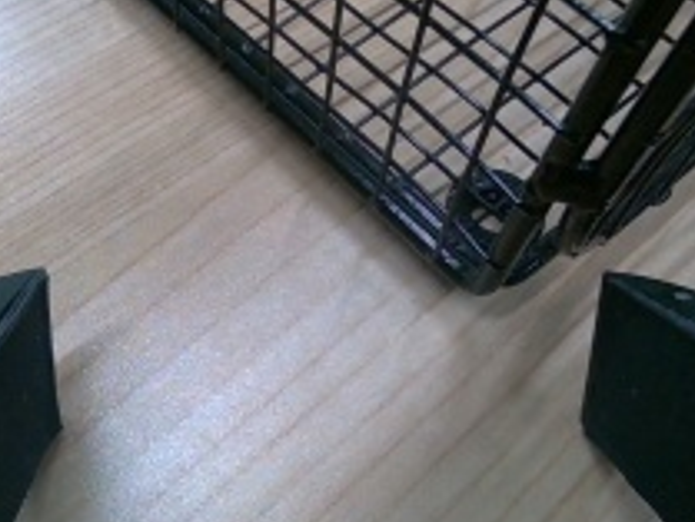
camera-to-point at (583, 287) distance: 120 mm
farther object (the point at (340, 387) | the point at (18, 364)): the point at (340, 387)
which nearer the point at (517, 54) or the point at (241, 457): the point at (517, 54)
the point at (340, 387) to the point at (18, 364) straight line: 47 mm
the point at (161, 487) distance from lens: 97 mm
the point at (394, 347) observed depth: 111 mm
